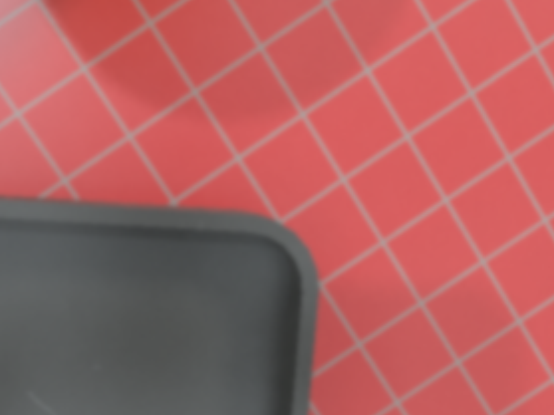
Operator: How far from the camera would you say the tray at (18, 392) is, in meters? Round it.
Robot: 0.13 meters
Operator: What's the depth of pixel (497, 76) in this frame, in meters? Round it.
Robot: 0.15 meters
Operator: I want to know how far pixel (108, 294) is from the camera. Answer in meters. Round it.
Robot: 0.13 meters
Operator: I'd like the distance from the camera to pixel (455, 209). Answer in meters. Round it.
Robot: 0.15 meters
